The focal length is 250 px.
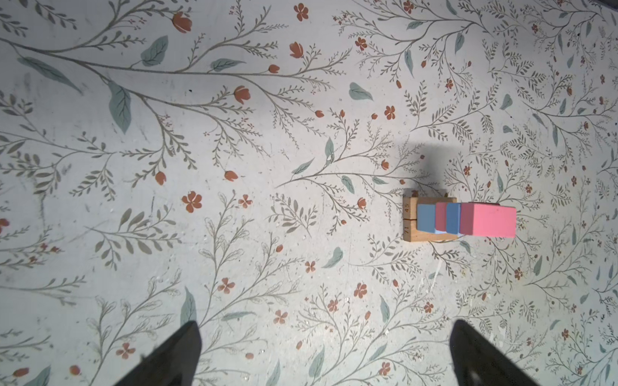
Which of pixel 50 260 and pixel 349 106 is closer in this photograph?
pixel 50 260

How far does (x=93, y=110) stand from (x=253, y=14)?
0.163 meters

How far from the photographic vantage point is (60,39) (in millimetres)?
209

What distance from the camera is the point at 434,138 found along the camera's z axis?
324 millimetres

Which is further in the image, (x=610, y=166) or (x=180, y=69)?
(x=610, y=166)

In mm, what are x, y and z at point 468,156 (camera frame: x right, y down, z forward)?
(226, -48, 343)

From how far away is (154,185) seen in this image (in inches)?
8.94

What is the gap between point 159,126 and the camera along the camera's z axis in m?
0.229

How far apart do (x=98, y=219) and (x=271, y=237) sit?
0.141 metres

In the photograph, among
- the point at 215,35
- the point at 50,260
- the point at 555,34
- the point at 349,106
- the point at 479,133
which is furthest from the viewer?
the point at 555,34

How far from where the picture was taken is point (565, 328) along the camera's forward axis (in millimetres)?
408

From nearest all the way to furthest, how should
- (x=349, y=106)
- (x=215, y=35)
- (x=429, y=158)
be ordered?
(x=215, y=35) < (x=349, y=106) < (x=429, y=158)

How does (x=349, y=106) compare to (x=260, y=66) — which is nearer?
(x=260, y=66)

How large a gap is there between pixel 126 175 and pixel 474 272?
42.4cm

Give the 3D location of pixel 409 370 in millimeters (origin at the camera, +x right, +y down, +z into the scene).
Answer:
(126, 207, 308)

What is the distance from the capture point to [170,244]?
231 millimetres

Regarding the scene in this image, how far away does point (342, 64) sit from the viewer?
28.4 centimetres

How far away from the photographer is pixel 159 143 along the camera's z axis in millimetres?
229

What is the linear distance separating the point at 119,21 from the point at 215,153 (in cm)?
12.4

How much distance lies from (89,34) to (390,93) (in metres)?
0.291

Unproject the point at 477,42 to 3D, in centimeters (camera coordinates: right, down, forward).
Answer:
(24.7, -20.6, 35.1)

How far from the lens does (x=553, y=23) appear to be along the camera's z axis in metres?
0.407

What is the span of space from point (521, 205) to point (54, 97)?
1.856 ft
